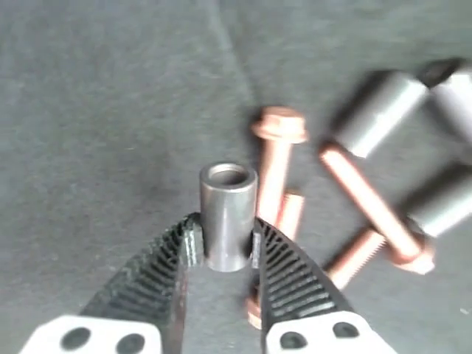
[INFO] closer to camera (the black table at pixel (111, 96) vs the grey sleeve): grey sleeve
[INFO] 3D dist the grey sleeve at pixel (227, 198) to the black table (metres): 0.078
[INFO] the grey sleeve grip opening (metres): 0.019
